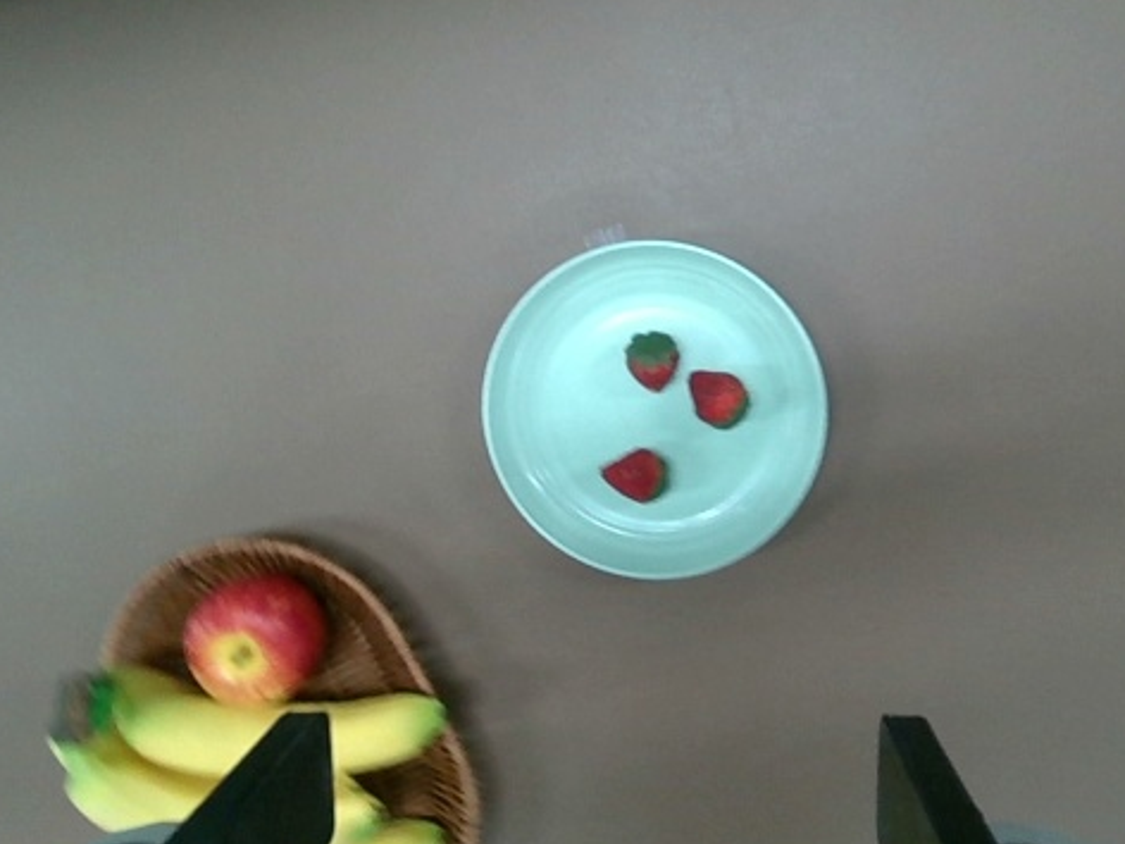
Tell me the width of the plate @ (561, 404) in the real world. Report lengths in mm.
197 millimetres
